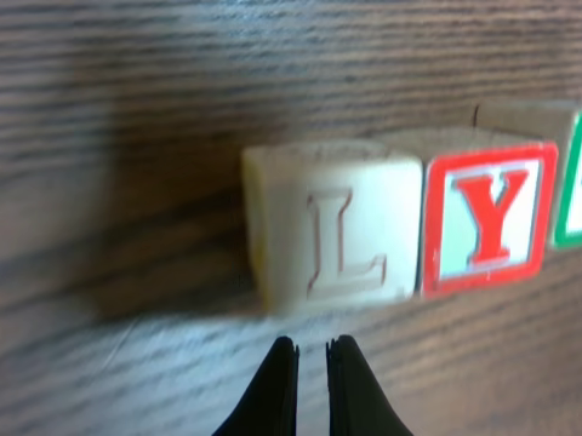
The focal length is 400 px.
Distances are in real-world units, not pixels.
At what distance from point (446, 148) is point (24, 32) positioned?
0.085 m

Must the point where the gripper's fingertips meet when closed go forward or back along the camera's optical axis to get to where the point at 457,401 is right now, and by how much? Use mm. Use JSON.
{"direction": "forward", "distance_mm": 40}

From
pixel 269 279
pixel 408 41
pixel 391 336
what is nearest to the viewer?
pixel 269 279

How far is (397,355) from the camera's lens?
12.3 cm

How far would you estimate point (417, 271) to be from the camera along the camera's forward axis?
7.9cm

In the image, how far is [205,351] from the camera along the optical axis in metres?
0.107

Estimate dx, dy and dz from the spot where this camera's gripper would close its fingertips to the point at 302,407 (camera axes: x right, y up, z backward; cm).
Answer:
(0.0, -2.4, -2.6)

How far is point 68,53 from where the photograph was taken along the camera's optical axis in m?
0.080

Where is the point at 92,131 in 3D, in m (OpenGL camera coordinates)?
(-0.042, 0.018, -0.085)

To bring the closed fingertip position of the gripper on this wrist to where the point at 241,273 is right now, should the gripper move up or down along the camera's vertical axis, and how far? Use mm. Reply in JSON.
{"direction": "up", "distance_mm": 20}

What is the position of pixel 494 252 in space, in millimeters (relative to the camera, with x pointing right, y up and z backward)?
(43, -7, -80)

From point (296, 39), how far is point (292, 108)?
0.015 meters

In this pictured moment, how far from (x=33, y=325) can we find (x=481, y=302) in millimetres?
126

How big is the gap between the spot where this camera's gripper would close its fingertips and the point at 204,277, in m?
0.032

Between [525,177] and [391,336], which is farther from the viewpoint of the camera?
[391,336]

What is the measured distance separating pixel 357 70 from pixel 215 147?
38 millimetres

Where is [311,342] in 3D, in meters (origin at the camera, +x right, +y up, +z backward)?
(0.006, -0.036, -0.114)

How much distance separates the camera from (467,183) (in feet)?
0.243

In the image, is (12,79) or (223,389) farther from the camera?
(223,389)

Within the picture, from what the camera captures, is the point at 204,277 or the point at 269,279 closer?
the point at 269,279

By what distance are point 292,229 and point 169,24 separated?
0.050 metres

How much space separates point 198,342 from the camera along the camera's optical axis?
0.106 meters

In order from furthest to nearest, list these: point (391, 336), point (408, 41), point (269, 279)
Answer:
point (391, 336), point (408, 41), point (269, 279)

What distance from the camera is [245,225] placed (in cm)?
9.9

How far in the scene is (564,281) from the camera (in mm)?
129

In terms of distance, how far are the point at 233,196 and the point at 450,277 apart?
0.172ft

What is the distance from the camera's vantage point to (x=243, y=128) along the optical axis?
0.299 feet
